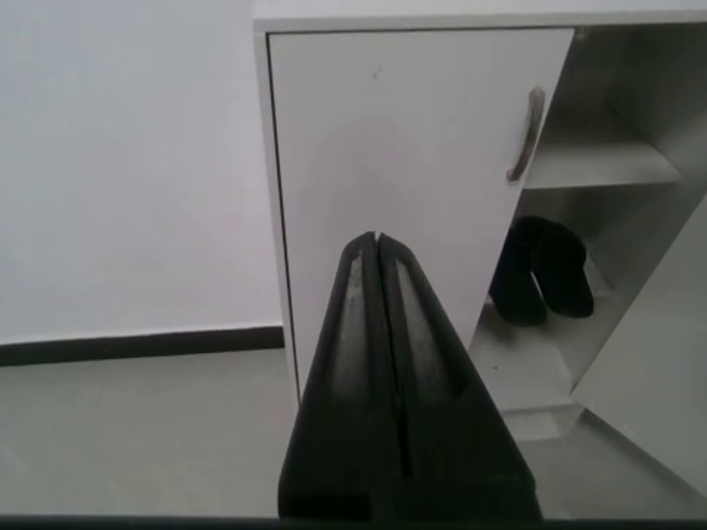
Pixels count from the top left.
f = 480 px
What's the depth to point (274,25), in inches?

Estimated at 11.8 inches.

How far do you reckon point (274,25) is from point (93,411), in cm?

~78.2 centimetres

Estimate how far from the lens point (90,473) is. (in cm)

Roughly 75.7 centimetres.

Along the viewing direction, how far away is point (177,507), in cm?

The camera is 72.1 centimetres from point (177,507).

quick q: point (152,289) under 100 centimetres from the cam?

Yes.

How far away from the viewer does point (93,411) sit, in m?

About 0.826 metres.

